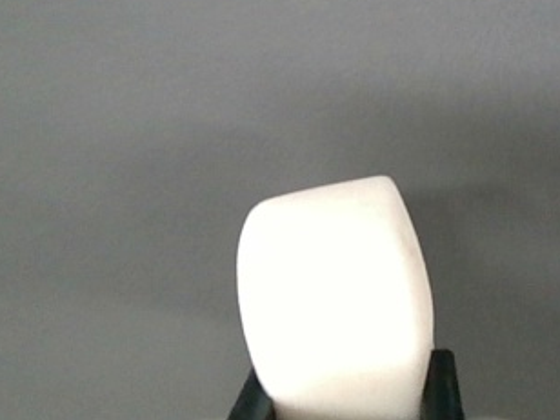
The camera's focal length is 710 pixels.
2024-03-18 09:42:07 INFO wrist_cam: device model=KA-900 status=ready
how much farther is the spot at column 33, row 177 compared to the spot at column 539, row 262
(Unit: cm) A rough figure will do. 3 cm
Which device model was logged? The logged device model is KA-900.
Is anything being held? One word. Yes
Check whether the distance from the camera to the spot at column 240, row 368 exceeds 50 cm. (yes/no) no
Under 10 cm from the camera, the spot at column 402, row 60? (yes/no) no
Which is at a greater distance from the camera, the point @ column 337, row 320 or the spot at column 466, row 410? the spot at column 466, row 410
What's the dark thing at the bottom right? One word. Finger
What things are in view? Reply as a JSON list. ["white rounded object", "two black gripper fingers", "grey surface"]
